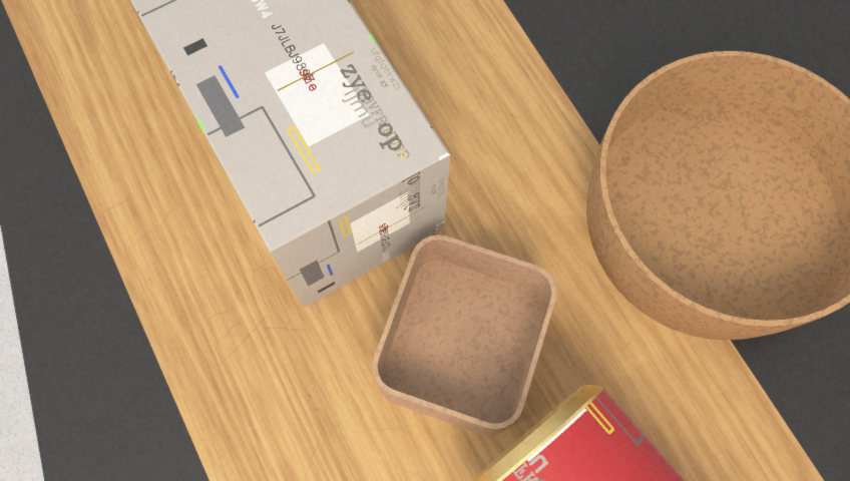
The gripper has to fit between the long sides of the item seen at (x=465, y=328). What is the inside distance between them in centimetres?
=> 5.4 cm
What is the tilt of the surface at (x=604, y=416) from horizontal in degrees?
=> 41 deg
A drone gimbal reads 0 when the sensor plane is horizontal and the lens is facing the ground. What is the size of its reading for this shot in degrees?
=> 18 deg
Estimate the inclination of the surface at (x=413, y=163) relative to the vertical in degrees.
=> 89 deg
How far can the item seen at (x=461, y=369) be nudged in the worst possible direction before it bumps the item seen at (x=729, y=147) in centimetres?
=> 2.7 cm
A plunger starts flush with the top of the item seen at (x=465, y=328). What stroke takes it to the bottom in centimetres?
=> 2.8 cm
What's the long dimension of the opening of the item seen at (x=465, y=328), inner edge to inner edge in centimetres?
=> 6.1 cm
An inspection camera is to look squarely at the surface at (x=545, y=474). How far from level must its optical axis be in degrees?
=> 77 deg
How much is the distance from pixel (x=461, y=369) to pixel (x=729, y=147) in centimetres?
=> 15.4 cm
